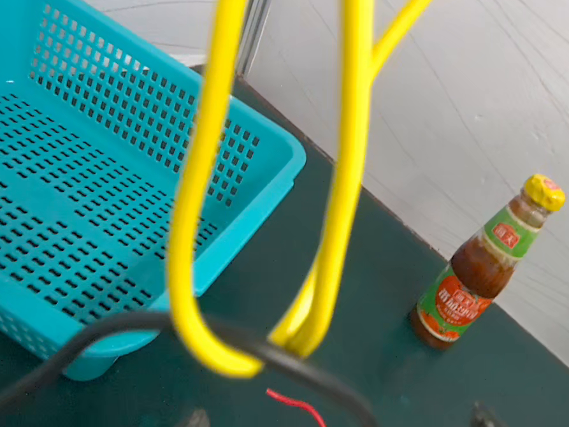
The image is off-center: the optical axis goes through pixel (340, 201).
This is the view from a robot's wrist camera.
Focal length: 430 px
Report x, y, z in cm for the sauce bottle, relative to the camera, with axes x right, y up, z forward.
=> (12.7, -7.2, 38.4)
